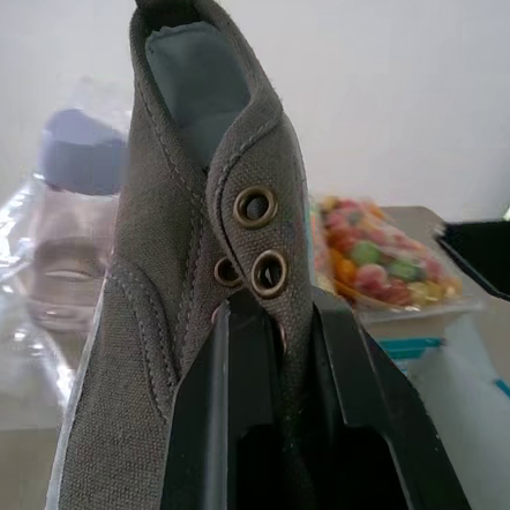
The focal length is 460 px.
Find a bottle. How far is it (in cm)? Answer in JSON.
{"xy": [83, 155], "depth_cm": 23.5}
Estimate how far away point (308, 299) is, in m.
0.08
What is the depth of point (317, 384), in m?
0.07
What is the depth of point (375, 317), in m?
0.42
